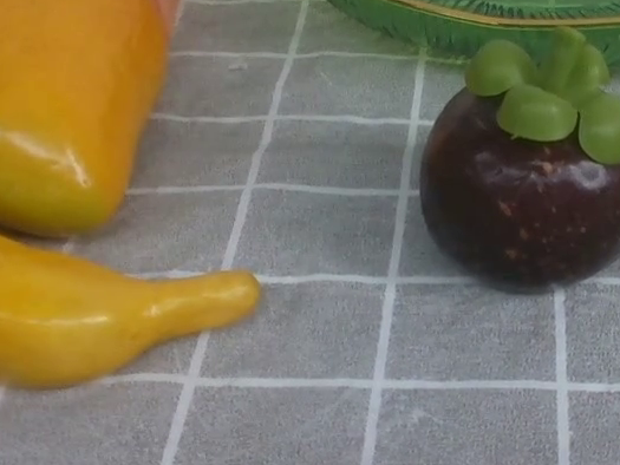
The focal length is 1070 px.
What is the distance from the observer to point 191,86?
39.5cm

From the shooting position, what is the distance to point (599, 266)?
11.12 inches

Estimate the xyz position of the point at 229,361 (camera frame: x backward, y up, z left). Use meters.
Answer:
(-0.293, -0.034, 0.021)

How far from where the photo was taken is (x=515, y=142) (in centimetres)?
26.6

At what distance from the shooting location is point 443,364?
0.926ft

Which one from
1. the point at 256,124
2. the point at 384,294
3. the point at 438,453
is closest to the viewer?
the point at 438,453

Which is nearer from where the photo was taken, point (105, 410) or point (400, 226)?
point (105, 410)

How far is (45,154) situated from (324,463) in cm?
11.5

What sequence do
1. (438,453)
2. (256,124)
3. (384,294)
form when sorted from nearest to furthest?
(438,453) < (384,294) < (256,124)

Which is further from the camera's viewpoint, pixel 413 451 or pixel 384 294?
pixel 384 294

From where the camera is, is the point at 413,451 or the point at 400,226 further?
the point at 400,226

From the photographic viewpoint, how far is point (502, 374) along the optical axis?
27.7 cm

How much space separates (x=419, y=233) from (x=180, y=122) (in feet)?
0.34

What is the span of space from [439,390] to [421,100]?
132 millimetres

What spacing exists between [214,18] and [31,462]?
21.0cm

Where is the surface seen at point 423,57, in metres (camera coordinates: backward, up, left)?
(-0.395, 0.065, -0.041)

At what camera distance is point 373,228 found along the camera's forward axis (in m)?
0.33

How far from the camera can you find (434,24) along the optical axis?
36.0cm

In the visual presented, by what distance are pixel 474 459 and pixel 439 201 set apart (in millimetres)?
69

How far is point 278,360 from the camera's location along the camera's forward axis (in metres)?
0.29

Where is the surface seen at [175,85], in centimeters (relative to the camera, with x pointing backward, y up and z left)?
(-39.6, 5.2, 4.7)

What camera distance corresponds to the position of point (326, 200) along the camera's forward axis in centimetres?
33.9
